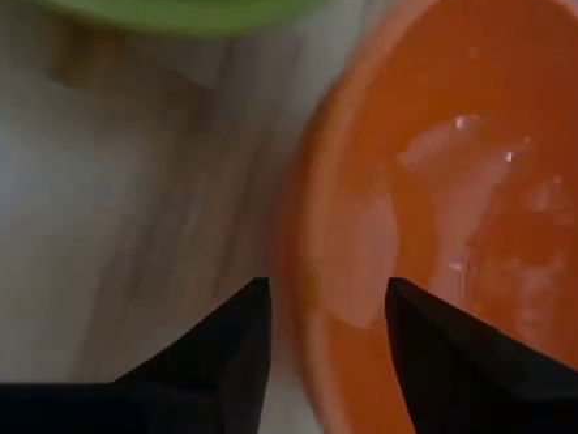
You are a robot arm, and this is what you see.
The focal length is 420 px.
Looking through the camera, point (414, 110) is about 16.6 centimeters away.
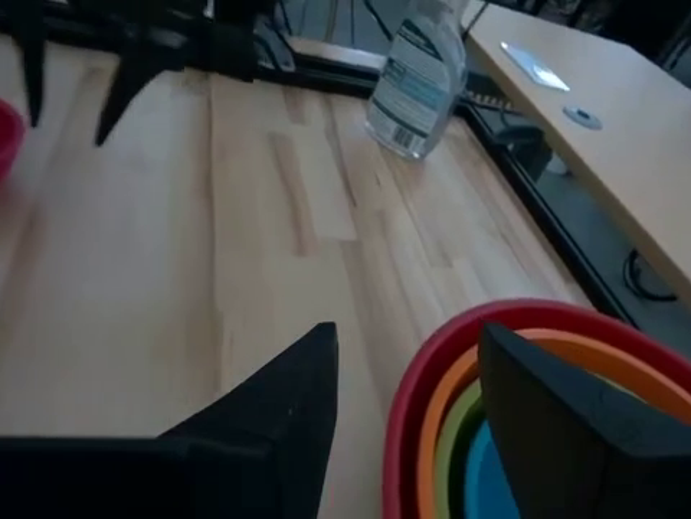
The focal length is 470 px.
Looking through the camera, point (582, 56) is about 111.9 centimeters away.
